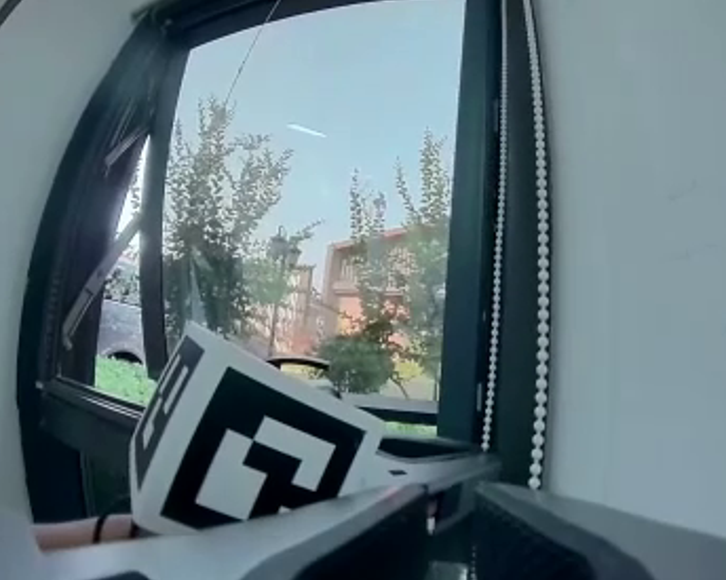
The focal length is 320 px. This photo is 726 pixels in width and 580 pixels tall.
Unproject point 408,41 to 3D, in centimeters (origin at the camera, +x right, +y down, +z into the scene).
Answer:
(5.5, -44.1, 49.7)

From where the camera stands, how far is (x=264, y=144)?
583mm

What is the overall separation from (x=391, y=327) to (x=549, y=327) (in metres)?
0.325

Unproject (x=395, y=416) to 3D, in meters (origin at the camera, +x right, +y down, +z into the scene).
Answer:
(0.047, 0.203, 0.489)

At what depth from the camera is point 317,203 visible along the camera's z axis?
1.798ft

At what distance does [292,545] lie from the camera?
5.8 cm

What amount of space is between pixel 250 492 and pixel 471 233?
24.4 centimetres

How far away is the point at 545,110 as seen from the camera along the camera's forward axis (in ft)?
0.760

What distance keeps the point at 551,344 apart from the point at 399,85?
0.501m

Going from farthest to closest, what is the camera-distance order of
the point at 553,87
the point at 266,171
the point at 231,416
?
the point at 266,171
the point at 553,87
the point at 231,416

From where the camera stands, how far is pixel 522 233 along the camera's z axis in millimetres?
217

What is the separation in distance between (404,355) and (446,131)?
363mm

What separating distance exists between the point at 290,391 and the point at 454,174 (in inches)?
10.00

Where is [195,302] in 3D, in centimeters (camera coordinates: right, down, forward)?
(-33.9, 2.0, 64.3)

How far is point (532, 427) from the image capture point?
0.182 metres

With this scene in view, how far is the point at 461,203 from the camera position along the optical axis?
27.4cm

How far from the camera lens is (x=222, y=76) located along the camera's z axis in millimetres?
624

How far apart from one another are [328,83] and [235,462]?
2.024 ft

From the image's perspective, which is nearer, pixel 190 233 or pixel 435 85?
pixel 435 85

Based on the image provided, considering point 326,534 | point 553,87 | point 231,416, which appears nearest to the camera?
point 326,534

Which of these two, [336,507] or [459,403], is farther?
[459,403]

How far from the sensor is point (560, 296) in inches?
7.27

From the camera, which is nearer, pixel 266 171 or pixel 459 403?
pixel 459 403
